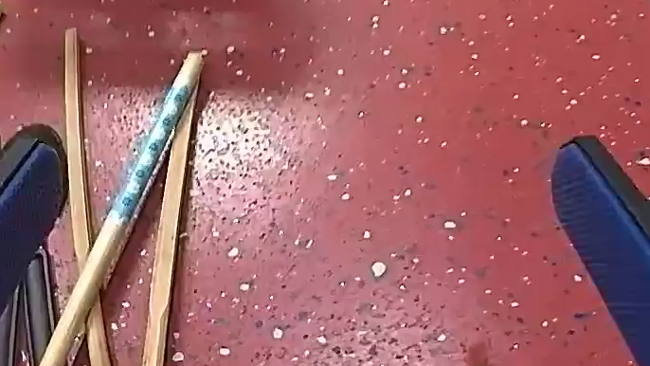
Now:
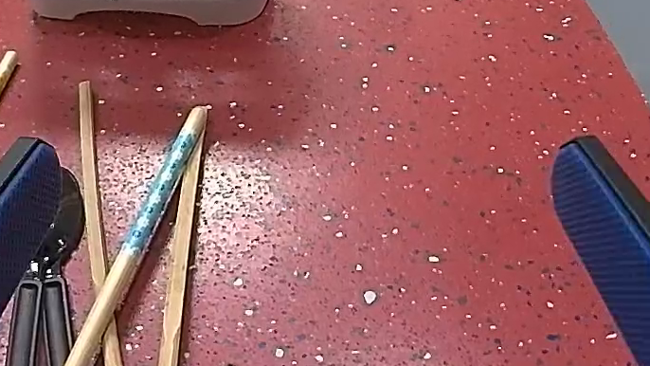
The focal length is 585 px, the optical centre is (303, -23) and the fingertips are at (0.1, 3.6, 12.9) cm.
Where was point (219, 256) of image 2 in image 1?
[213, 222]
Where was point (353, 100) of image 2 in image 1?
[363, 41]
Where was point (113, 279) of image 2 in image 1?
[99, 251]
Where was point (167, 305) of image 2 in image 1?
[155, 279]
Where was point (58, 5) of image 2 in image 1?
out of view
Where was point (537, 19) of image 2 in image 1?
out of view
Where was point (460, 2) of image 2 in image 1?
out of view
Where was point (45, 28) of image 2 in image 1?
out of view
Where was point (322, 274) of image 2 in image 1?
[326, 242]
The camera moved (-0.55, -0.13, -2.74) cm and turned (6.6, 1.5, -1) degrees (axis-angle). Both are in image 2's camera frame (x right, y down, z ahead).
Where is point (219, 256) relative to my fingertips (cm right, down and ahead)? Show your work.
Same point in image 1: (213, 222)
Lens distortion: too large to triangulate
Depth by eye ≈ 20.8 cm
Right of the camera ≈ -3.3 cm
Down from the camera ≈ 10.9 cm
From the fingertips = (right, down, depth) - fingertips = (-3.3, 10.9, 20.8) - (0.1, 3.6, 12.9) = (-3.4, 7.3, 7.9) cm
If I closed now, would that point be between the fingertips? no
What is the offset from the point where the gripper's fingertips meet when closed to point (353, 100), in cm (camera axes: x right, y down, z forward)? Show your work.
Same point in image 1: (363, 41)
Lens distortion: too large to triangulate
Depth by eye ≈ 28.5 cm
Right of the camera = (x - centre x) * depth / focal length = (353 - 303) * 28.5 / 585 = 2.4 cm
Down from the camera = (y - centre y) * depth / focal length = (100 - (-23)) * 28.5 / 585 = 6.0 cm
From the fingertips = (right, down, depth) - fingertips = (2.4, 6.0, 28.5) - (0.1, 3.6, 12.9) = (2.3, 2.4, 15.6) cm
If I closed now, would that point be between the fingertips? no
